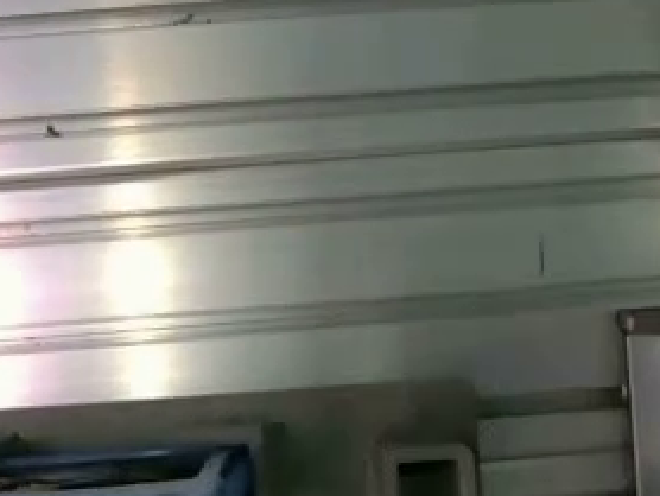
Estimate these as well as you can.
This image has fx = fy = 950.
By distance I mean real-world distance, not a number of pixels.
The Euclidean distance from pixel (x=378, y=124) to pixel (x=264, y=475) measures 0.139 meters.
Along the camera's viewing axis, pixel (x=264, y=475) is 0.335 meters out.
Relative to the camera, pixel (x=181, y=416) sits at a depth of 0.349 meters.
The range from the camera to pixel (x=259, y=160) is 0.362 meters.
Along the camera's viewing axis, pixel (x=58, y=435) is 0.347 meters out.
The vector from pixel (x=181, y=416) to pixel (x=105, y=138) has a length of 0.109 meters.
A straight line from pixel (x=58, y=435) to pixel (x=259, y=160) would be 0.128 meters long.
